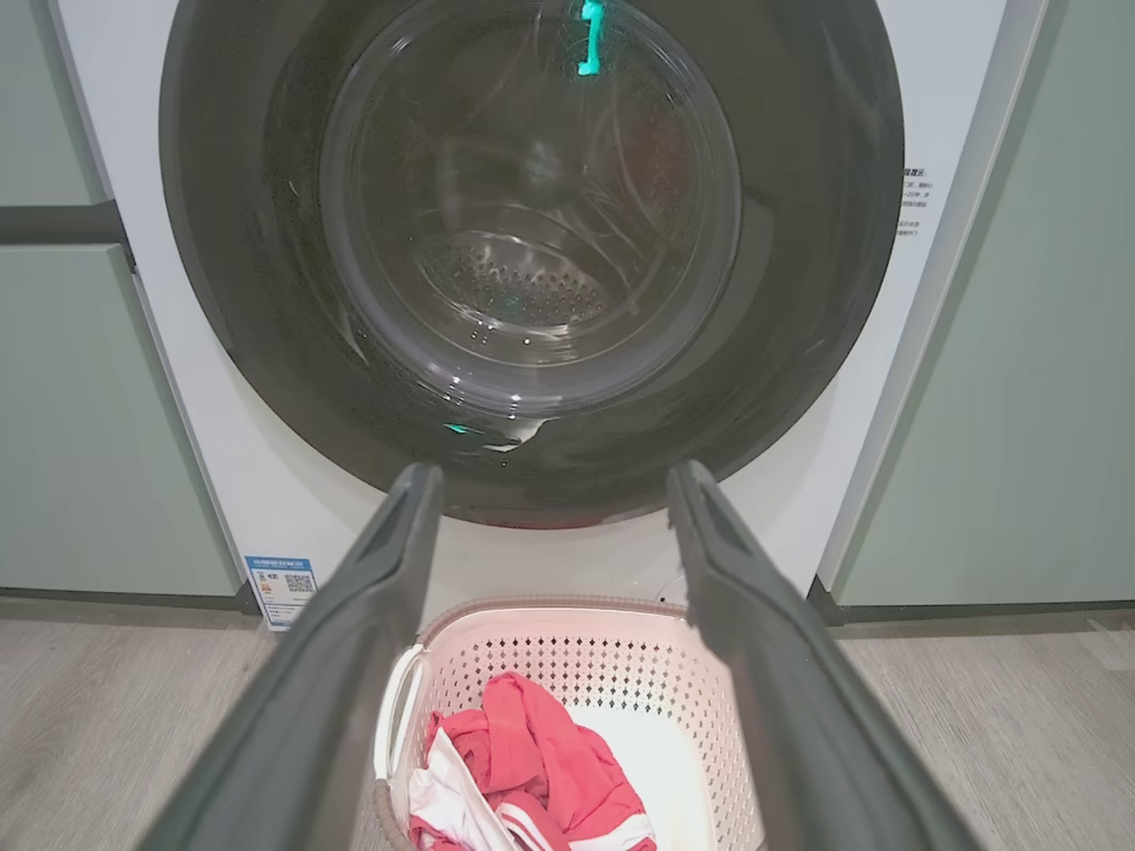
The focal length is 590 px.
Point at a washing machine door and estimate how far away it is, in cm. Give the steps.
Location: (822, 238)
Endpoints: (183, 264), (887, 264)
Apparent size = 887 - 183 = 704 px
Actual size ≈ 47.9 cm
Depth = focal length × actual size / apparent size = 590 × 47.9 / 704 = 40.1 cm
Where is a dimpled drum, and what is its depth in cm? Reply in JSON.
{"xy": [514, 285], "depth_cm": 47.6}
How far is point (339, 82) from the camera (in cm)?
37.9
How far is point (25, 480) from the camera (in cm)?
54.1
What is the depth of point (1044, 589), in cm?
64.0
